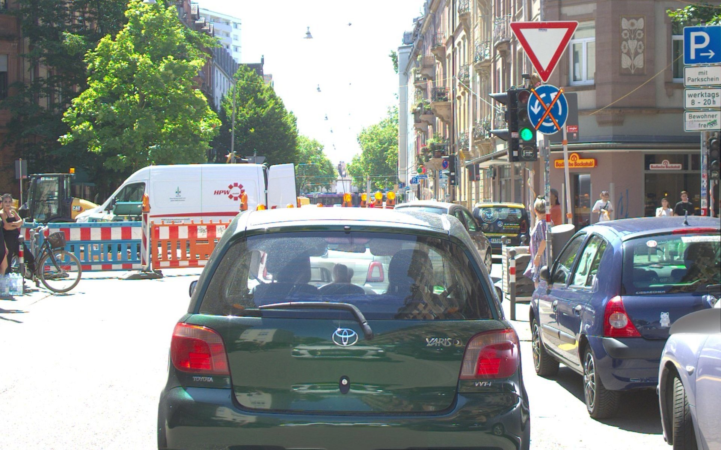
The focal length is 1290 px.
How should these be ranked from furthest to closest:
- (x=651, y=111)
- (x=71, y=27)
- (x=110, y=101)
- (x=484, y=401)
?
(x=71, y=27) → (x=110, y=101) → (x=651, y=111) → (x=484, y=401)

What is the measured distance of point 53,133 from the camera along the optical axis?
49040mm

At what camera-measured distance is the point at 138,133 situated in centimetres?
4560

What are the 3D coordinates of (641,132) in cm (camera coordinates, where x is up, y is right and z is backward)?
(272, 881, -3998)

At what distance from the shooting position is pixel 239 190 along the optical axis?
37900 millimetres

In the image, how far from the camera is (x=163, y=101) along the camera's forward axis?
47893 millimetres

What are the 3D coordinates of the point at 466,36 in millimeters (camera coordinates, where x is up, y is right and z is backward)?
(11129, 6594, -78056)

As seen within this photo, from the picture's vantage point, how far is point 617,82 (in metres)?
39.9

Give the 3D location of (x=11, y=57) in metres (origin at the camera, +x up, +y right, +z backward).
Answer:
(6.56, -14.05, -52.11)

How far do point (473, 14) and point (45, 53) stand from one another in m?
26.3

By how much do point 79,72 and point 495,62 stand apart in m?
18.4

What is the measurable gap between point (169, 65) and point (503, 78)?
54.4ft

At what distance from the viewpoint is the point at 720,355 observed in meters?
6.14

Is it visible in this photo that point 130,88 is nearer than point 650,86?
No

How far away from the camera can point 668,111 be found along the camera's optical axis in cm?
3984

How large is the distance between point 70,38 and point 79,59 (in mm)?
2889

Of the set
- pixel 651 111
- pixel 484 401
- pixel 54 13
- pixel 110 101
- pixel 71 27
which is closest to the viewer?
pixel 484 401

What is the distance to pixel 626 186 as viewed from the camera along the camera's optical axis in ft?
131

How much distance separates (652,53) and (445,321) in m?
36.0

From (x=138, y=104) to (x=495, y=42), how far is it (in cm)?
2225

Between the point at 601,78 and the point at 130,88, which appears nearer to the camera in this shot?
the point at 601,78

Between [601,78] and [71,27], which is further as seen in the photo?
[71,27]

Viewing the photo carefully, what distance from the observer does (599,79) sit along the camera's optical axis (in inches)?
1616
